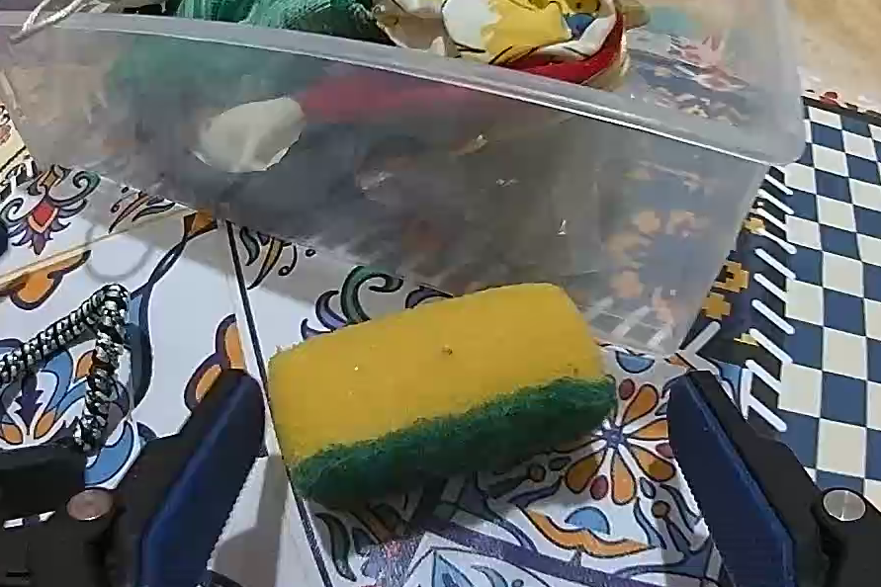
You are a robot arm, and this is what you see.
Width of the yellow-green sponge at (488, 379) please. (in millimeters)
Close to 32 millimeters.
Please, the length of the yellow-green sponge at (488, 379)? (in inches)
I make the yellow-green sponge at (488, 379) about 2.4 inches.
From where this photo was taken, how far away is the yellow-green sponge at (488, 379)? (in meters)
Roughly 0.105 meters.
